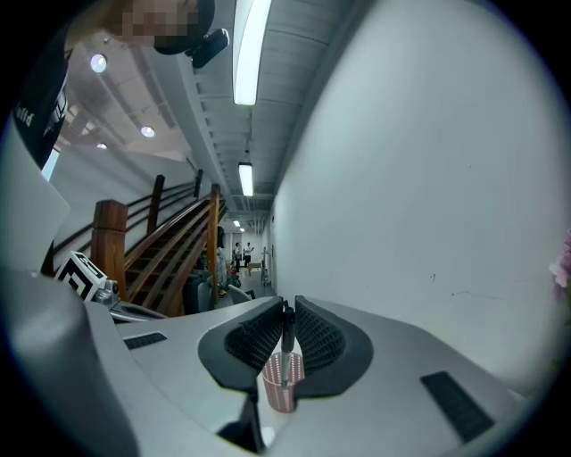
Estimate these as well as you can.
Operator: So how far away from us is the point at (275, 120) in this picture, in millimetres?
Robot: Maybe 1424 millimetres.
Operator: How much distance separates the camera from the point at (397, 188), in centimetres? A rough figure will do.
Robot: The point at (397, 188) sits about 35 centimetres away.
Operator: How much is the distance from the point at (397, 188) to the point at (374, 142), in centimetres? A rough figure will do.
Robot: About 22 centimetres apart.
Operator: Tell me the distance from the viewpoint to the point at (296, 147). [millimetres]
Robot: I'd estimate 1460 millimetres.
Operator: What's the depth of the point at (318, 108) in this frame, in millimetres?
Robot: Roughly 855 millimetres.
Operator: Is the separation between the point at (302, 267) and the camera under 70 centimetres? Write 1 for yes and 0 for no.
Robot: 0
